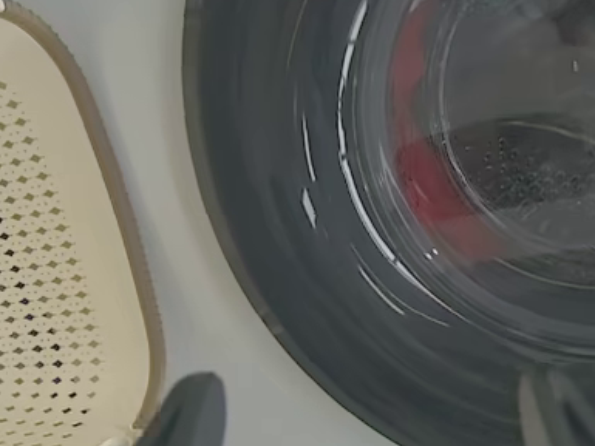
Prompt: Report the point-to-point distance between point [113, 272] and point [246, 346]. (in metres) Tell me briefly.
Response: roughly 0.100 meters

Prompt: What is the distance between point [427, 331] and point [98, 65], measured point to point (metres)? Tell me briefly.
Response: Approximately 0.264 meters.

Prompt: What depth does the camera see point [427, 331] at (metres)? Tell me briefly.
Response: Depth: 0.493 meters.

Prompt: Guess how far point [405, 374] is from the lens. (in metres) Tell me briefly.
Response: Roughly 0.477 meters.

